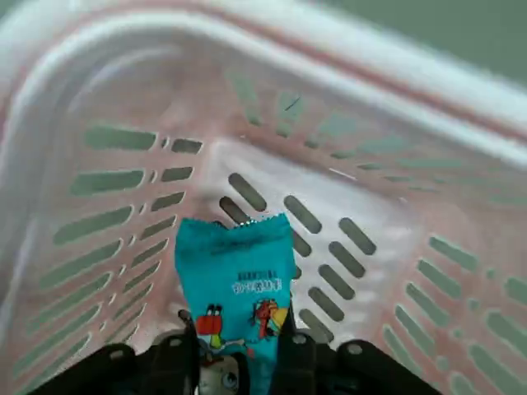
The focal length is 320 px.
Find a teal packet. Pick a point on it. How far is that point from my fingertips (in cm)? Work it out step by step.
Where the fingertips would meet: at (247, 310), depth ≈ 15.6 cm
Teal packet: at (238, 292), depth ≈ 11.8 cm
Ahead = object depth − fingertip depth = 11.8 − 15.6 = -3.8 cm
Right of the fingertips ≈ -0.1 cm
Down from the fingertips ≈ -2.0 cm
Straight-line distance = √(ahead² + right² + down²) = √((-3.8)² + (-0.1)² + (-2.0)²) = 4.3 cm
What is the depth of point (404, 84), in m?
0.064
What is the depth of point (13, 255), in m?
0.085
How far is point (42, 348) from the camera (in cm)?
11.7
